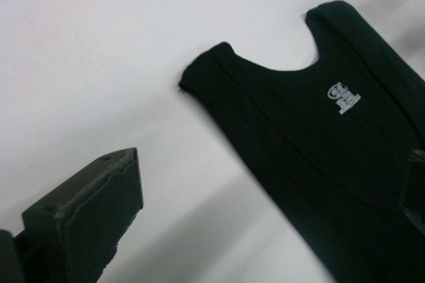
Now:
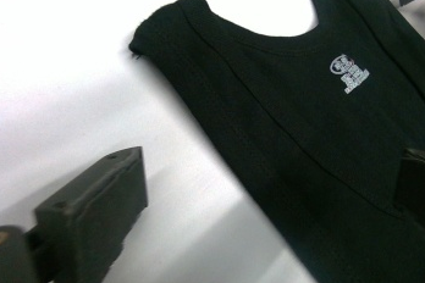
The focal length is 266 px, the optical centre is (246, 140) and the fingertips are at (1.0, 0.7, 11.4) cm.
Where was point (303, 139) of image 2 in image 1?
[305, 149]
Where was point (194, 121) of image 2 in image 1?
[226, 138]
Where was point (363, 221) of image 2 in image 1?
[349, 210]
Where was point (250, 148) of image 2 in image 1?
[265, 156]
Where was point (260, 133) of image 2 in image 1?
[272, 145]
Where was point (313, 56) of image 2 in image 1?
[313, 85]
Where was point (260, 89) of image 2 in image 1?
[272, 112]
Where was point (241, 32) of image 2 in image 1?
[257, 69]
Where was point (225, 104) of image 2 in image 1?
[246, 124]
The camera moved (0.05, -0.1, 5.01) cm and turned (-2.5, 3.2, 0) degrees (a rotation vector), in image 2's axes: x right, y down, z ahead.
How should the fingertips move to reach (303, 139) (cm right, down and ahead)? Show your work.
In image 1: (305, 149)
Lens distortion: small, but the shift is too small to rely on once the turn is undone
Depth ≈ 13.9 cm
Right of the camera = (x - centre x) * depth / focal length = (303 - 246) * 13.9 / 266 = 3.0 cm
Down from the camera = (y - centre y) * depth / focal length = (139 - 140) * 13.9 / 266 = -0.1 cm
From the fingertips = (right, down, depth) - fingertips = (3.0, -0.1, 13.9) - (1.0, 0.7, 11.4) = (2.0, -0.8, 2.5) cm
Would closing now pinch that exact spot? no
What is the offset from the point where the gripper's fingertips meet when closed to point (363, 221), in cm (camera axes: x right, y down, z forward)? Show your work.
In image 1: (349, 210)
Lens distortion: small
Without the rotation = (349, 210) rotated by (2.5, -3.2, 0) degrees = (331, 196)
Shift in x = 331 - 363 = -32 px
Pixels from centre = 331 - 246 = 85 px
Depth = (focal length * move right - pixels from centre * move ahead) / shift = (266 * 0.05 - 85 * 5.01) / (-32) = (13.3 - 425.85) / (-32) = -412.55 / (-32) = 12.9 cm
Right of the camera = (x - centre x) * depth / focal length = (363 - 246) * 12.9 / 266 = 5.7 cm
Down from the camera = (y - centre y) * depth / focal length = (221 - 140) * 12.9 / 266 = 3.9 cm
From the fingertips = (right, down, depth) - fingertips = (5.7, 3.9, 12.9) - (1.0, 0.7, 11.4) = (4.7, 3.2, 1.5) cm
Would closing now pinch that exact spot? no
